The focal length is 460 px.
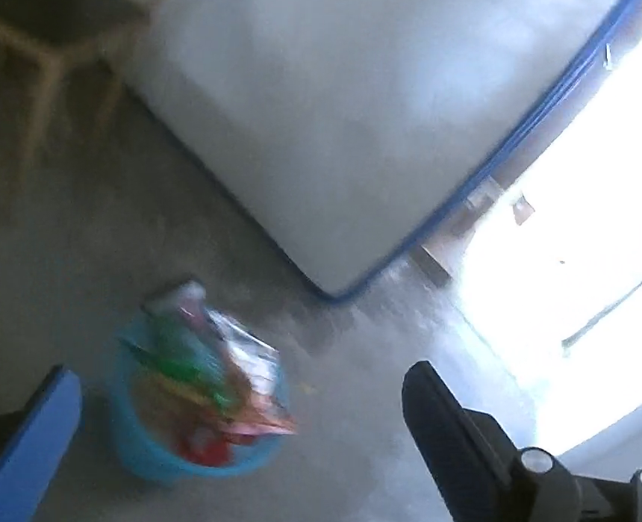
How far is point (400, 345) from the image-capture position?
4.230 ft

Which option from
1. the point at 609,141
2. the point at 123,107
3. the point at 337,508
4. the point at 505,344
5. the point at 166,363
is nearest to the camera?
the point at 166,363

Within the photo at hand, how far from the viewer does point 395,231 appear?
3.549 feet

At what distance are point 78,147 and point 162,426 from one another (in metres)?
0.749

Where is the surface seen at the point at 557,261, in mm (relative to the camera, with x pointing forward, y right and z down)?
(3023, 1729, 14)

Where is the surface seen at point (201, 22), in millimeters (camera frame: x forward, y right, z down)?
(1093, -304, -648)

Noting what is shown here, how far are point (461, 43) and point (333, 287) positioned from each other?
0.675 metres

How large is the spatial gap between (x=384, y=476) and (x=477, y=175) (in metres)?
0.693

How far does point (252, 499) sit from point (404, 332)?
74.4 cm

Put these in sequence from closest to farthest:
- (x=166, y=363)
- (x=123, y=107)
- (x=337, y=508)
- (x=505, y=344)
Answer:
(x=166, y=363), (x=337, y=508), (x=123, y=107), (x=505, y=344)

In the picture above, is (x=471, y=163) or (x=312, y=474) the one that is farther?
(x=471, y=163)

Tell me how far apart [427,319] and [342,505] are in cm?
75.9

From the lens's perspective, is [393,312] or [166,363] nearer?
[166,363]

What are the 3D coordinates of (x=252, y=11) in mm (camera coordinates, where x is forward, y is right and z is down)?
(1032, -153, -631)

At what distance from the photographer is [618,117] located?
198.3 cm

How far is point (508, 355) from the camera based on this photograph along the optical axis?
67.25 inches

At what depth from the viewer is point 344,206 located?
1.109 m

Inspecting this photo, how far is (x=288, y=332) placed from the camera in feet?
3.431

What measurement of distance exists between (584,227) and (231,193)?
2325 millimetres

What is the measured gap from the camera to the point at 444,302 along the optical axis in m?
1.627

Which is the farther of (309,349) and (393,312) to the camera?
(393,312)

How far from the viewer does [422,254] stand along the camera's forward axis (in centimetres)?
166.1

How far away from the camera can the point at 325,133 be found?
106.8 cm
